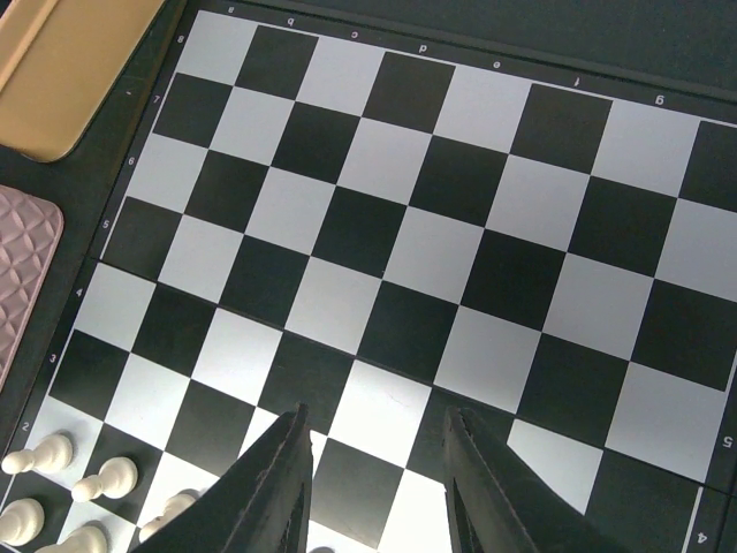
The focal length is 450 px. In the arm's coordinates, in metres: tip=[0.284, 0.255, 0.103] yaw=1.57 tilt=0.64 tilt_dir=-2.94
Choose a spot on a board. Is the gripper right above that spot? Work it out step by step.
Board: pixel (379, 236)
Going straight down, the gripper lands at: (405, 400)
Offset right in the picture ≈ -0.009 m
Offset up in the picture ≈ 0.064 m
Picture right, in the arm's axes = (cos(yaw), sin(yaw)) = (cos(1.57), sin(1.57)) = (0.001, 1.000)
Picture up, in the arm's axes = (-sin(yaw), cos(yaw)) = (-1.000, 0.001)
Move = offset right × picture right + offset up × picture up = -0.009 × (0.001, 1.000) + 0.064 × (-1.000, 0.001) = (-0.064, -0.009) m
Target = tip + move = (0.284, 0.255) + (-0.064, -0.009) = (0.220, 0.246) m
Distance to move = √((-0.064)² + (-0.009)²) = 0.065 m
Lined up (within 0.02 m)? 0.065 ≥ 0.02, so no
